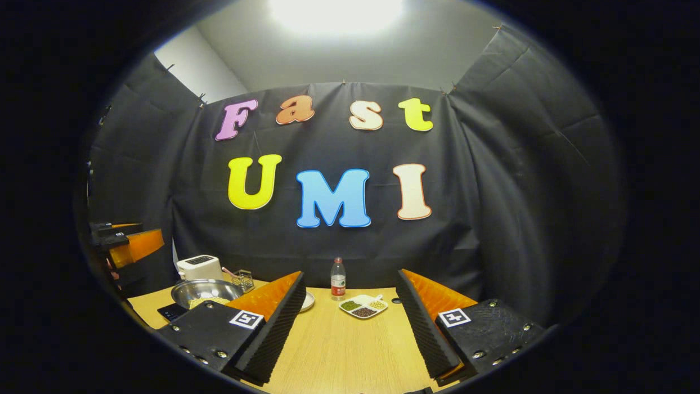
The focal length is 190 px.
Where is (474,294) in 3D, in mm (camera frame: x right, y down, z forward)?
(627, 550, 616)

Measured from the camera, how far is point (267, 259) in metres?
0.778

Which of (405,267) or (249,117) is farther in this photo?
(249,117)

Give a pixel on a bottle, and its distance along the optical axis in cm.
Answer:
(337, 278), 64.8 cm

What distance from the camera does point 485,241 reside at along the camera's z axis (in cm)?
61.0

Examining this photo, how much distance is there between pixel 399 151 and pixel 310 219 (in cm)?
56.6

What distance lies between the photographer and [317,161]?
85.5 cm

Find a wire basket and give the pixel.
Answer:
(243, 281)

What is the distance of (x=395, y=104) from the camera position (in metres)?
0.896

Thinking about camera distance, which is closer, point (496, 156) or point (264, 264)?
point (496, 156)

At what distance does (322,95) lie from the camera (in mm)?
924

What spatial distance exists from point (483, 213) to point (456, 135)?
0.474 m

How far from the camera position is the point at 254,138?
34.33 inches

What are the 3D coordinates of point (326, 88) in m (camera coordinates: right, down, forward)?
(-0.145, -0.771, 0.935)

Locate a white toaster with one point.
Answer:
(200, 266)

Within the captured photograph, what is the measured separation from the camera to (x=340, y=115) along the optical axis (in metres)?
0.893

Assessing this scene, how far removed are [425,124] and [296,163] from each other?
2.406 ft

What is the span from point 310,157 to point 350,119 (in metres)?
0.323

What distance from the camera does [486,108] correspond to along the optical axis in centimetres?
60.8

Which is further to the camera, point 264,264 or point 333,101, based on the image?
point 333,101
